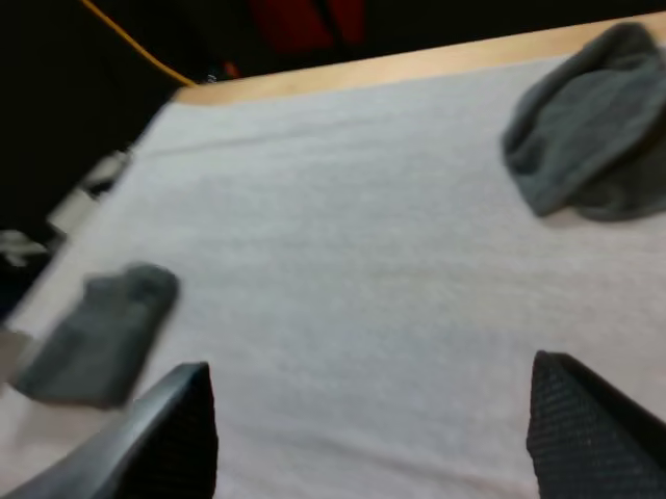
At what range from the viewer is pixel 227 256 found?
0.708 m

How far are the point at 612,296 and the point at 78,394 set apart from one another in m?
0.490

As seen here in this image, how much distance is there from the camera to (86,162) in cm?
132.0

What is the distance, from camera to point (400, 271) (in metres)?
0.574

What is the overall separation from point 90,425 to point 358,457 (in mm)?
305

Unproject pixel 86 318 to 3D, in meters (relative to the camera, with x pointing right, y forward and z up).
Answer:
(-0.271, 0.684, -0.064)

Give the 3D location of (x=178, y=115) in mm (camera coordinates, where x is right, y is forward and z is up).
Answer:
(-254, 1000, 225)

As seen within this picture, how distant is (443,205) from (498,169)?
6.1cm

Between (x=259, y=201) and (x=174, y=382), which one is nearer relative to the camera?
(x=174, y=382)

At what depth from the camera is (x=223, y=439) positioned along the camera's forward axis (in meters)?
0.537

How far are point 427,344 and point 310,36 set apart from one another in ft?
3.502

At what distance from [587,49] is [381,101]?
0.250 metres

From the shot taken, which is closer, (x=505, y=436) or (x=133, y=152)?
(x=505, y=436)

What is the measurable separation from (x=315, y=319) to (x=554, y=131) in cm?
27.2

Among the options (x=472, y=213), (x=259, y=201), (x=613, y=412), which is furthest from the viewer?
(x=259, y=201)

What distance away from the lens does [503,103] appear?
0.663 metres

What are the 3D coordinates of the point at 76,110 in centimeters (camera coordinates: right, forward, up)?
(-53.3, 129.0, 30.0)

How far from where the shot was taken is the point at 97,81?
1312 millimetres

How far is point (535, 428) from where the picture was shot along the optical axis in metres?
0.117

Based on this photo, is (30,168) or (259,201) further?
(30,168)

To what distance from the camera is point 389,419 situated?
47.9cm

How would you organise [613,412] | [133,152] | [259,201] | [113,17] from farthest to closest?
[113,17]
[133,152]
[259,201]
[613,412]

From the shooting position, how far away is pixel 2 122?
1.184 m
